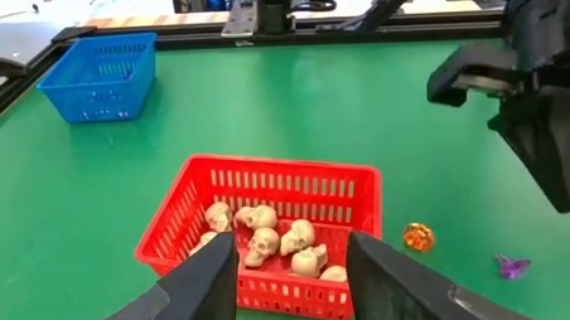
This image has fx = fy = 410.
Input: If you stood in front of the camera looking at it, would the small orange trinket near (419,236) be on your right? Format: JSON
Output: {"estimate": "no"}
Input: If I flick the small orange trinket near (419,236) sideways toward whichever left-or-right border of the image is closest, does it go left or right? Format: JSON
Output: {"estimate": "right"}
